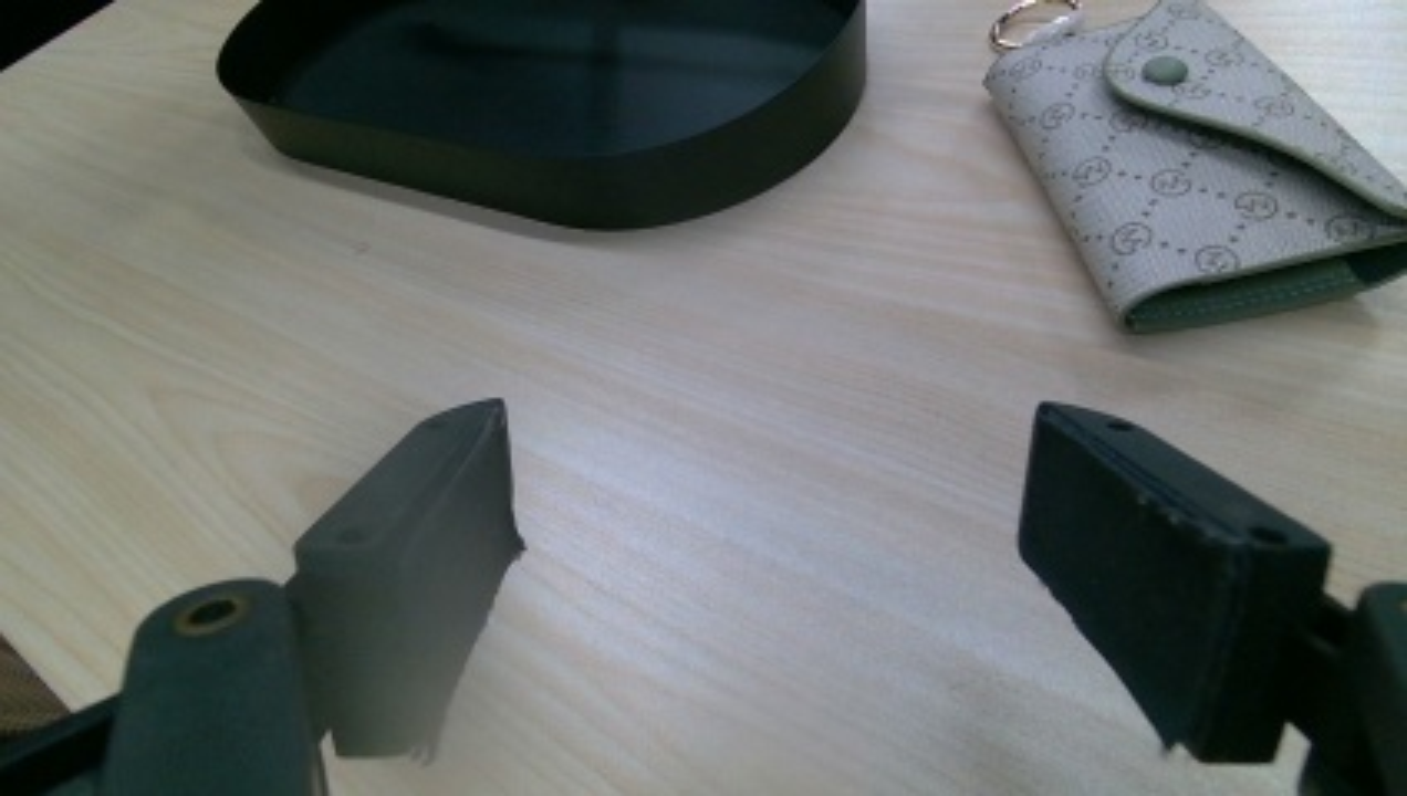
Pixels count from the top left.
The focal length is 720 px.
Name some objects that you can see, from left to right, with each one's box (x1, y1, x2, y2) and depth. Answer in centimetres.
1. black tray: [219, 0, 866, 229], 27.8 cm
2. patterned wallet: [986, 0, 1407, 332], 17.2 cm

